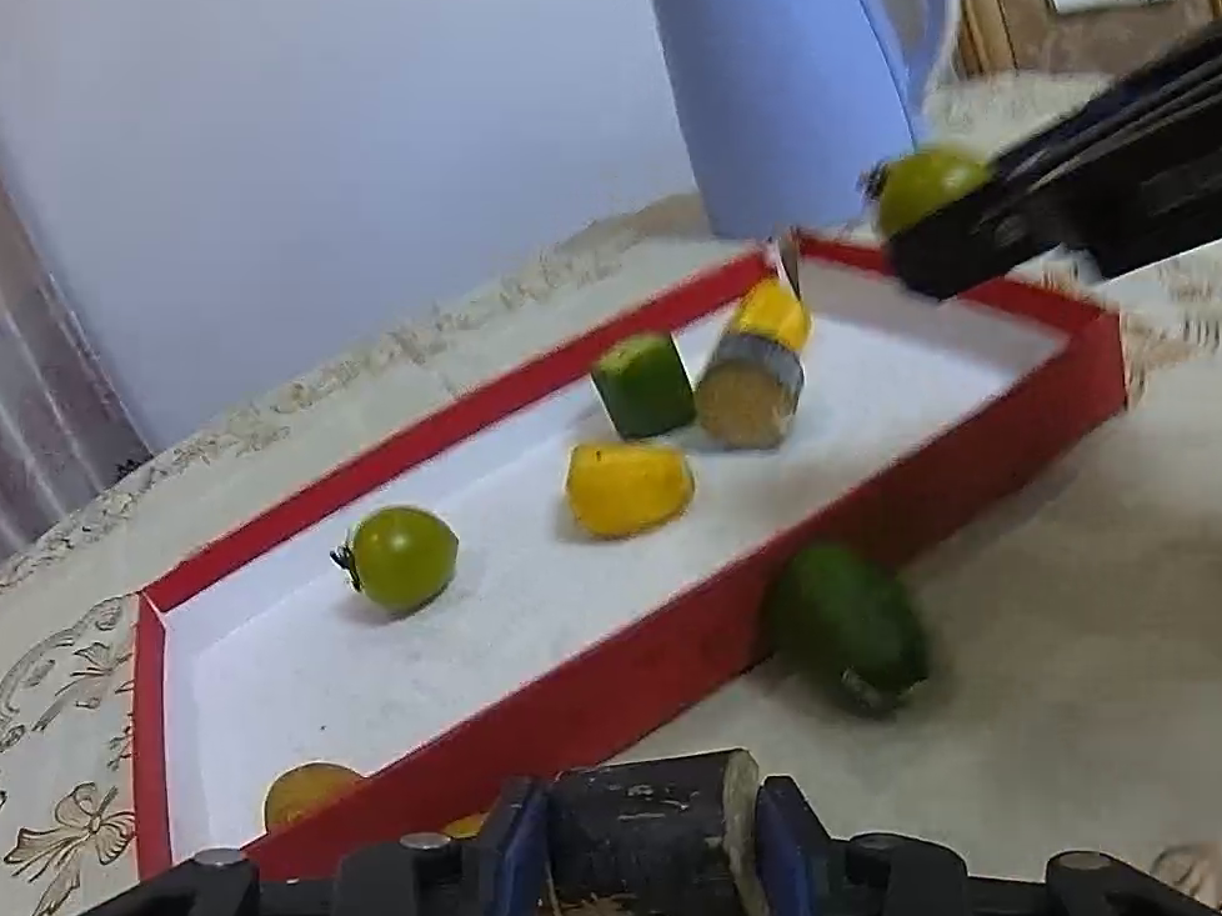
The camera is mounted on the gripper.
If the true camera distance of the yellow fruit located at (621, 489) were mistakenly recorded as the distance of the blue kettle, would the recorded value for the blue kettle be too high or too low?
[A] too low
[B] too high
[A]
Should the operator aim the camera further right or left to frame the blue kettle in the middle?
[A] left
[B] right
[B]
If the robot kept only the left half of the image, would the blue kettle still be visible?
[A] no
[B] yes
[A]
